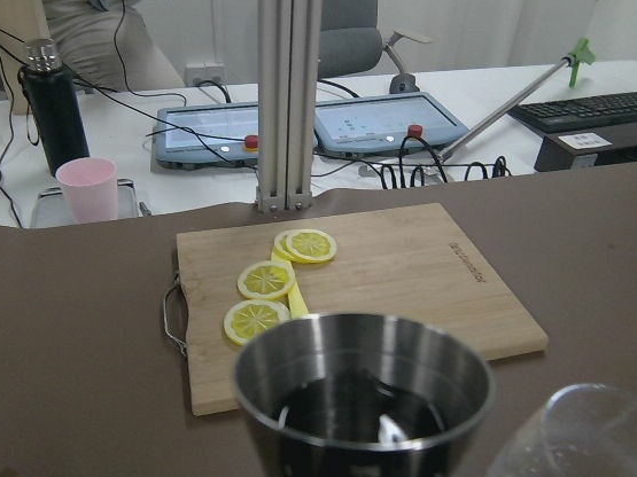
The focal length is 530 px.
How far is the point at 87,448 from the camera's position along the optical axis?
0.408 m

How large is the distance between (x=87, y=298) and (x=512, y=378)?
1.369 ft

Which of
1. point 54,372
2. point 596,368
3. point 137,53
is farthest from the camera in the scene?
point 137,53

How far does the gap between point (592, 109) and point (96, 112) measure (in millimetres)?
1087

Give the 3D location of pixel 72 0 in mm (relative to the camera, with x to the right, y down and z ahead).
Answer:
(-650, -631, 1392)

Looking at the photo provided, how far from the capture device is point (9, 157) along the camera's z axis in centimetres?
97.1

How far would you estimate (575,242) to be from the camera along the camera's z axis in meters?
0.655

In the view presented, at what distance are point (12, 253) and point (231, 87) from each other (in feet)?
2.590

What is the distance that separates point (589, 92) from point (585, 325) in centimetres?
100.9

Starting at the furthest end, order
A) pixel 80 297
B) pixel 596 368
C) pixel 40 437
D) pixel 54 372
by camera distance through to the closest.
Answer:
pixel 80 297 > pixel 596 368 > pixel 54 372 > pixel 40 437

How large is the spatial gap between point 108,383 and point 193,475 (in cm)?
11.9

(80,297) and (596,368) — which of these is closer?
(596,368)

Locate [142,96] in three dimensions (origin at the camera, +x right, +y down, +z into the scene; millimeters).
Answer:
(-404, -326, 1216)

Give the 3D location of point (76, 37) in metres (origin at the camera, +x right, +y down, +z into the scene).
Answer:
(-0.615, -0.512, 1.336)

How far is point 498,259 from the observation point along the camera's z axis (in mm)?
622

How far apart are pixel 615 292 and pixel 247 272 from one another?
397 mm

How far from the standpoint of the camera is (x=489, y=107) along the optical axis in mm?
1251

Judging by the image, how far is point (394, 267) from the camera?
0.575 meters

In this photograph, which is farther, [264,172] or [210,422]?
[264,172]

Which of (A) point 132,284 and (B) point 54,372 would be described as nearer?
(B) point 54,372

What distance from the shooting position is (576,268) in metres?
0.615

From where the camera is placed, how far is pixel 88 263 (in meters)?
0.581

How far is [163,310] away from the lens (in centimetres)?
52.7
